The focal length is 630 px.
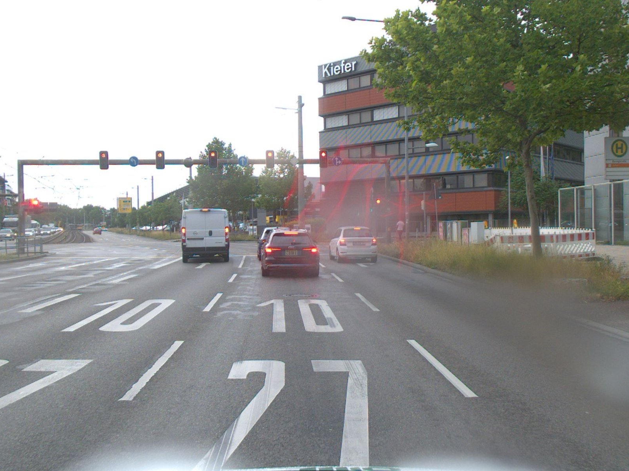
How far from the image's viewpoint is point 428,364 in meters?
7.16

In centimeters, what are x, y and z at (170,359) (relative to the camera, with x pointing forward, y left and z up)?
(737, 167, -137)

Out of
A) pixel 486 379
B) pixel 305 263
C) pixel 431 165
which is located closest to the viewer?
pixel 486 379

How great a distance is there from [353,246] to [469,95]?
11986 millimetres

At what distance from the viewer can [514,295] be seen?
13.8 m

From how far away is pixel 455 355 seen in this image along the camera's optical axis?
25.2 feet

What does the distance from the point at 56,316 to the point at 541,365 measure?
7775 mm

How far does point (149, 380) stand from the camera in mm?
6365

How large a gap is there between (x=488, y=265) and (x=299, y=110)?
3812 centimetres

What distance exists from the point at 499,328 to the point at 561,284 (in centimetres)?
453

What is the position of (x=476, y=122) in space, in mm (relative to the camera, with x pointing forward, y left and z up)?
(18909, -4833, 3229)

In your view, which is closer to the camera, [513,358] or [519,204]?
[513,358]

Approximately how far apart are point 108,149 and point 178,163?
164 inches

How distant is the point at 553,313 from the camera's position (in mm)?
11223

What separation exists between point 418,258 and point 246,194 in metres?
46.7

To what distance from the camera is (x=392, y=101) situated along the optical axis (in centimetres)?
1805

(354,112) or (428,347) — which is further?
(354,112)

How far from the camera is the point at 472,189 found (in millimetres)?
64567

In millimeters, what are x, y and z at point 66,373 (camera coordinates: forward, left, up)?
(6680, 2606, -1378)

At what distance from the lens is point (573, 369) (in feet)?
22.8

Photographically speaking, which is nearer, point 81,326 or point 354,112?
point 81,326

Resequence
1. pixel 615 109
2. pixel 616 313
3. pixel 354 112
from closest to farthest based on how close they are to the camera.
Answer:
pixel 616 313
pixel 615 109
pixel 354 112

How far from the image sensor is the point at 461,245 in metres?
23.9
